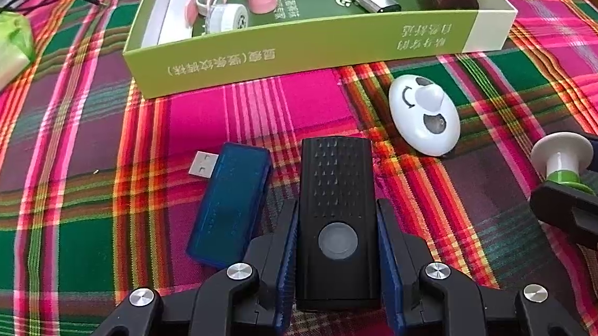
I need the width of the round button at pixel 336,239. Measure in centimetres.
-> 1.3cm
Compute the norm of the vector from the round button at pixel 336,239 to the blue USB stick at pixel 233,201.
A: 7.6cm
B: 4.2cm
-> B: 4.2cm
